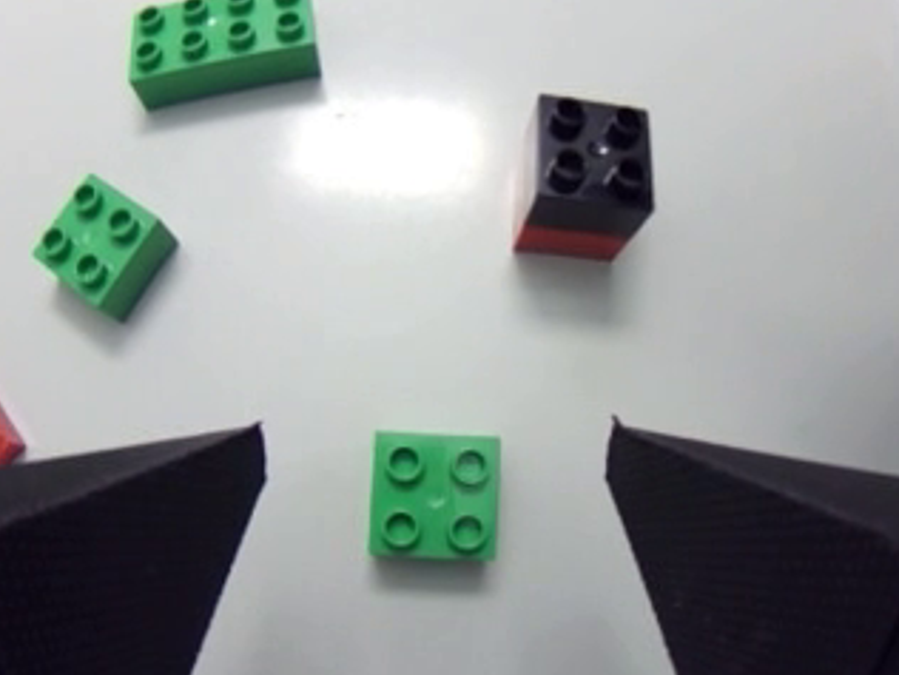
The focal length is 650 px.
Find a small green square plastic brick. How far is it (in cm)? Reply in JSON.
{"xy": [436, 496], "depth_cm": 15.4}
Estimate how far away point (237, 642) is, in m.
0.15
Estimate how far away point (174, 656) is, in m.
0.08
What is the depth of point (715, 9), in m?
0.23
